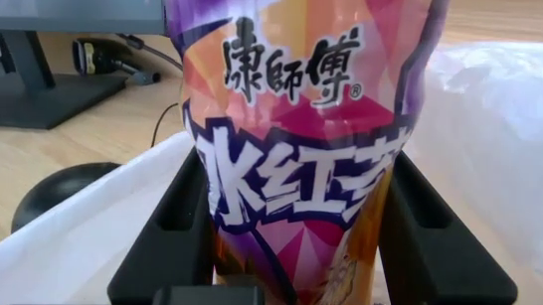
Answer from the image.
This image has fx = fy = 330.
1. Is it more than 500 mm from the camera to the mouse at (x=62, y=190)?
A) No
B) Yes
A
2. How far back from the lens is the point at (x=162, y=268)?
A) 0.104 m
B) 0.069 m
B
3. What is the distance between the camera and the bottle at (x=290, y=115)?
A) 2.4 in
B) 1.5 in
A
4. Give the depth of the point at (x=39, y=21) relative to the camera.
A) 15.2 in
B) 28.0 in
A
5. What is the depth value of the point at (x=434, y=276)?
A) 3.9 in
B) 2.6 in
B
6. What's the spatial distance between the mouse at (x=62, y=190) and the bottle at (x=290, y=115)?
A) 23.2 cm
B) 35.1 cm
A
